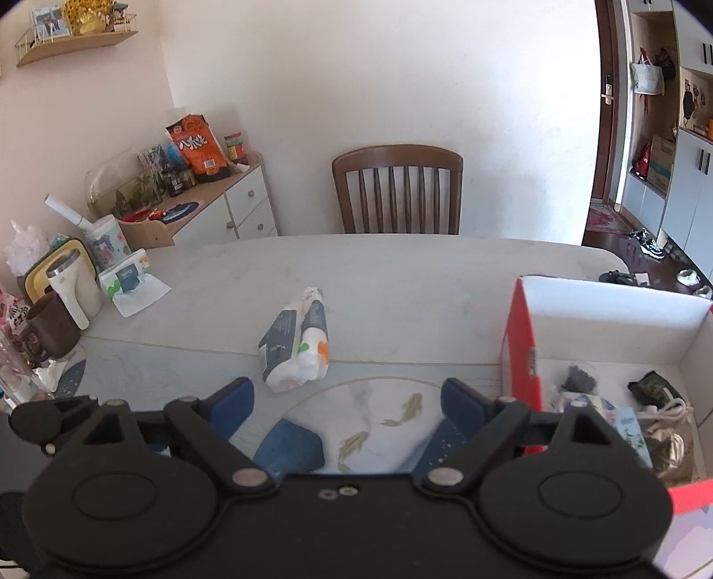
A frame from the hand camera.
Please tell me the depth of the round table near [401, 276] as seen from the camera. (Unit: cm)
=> 49.5 centimeters
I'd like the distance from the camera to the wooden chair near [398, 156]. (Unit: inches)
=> 41.0 inches
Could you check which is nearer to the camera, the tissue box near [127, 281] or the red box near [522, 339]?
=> the red box
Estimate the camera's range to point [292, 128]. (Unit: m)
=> 1.075 meters
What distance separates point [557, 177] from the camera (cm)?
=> 99.4 centimeters
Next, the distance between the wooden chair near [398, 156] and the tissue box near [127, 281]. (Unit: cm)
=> 90.6 centimeters
